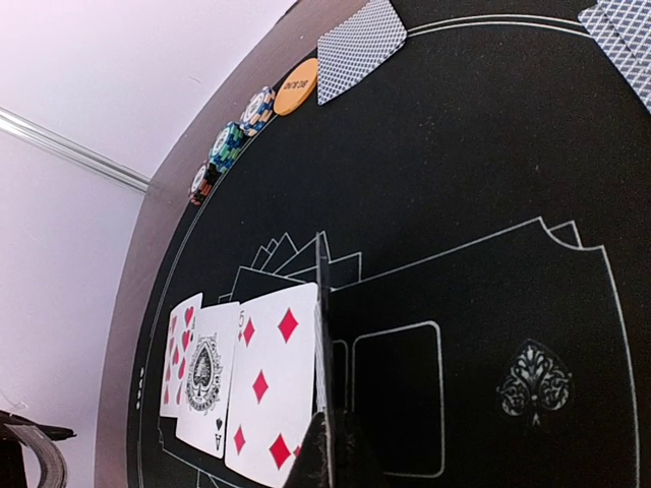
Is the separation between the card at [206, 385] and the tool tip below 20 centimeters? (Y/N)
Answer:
Y
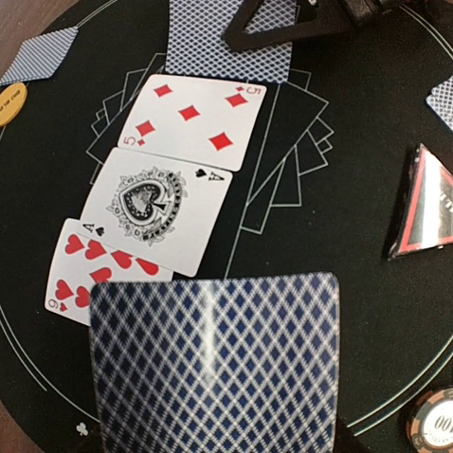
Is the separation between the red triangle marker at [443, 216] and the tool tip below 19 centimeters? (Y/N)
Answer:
Y
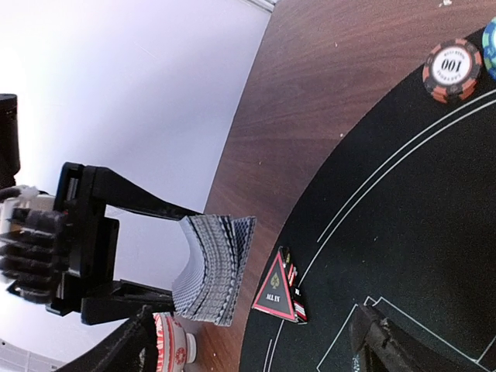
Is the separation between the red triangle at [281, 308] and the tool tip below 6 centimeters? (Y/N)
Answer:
N
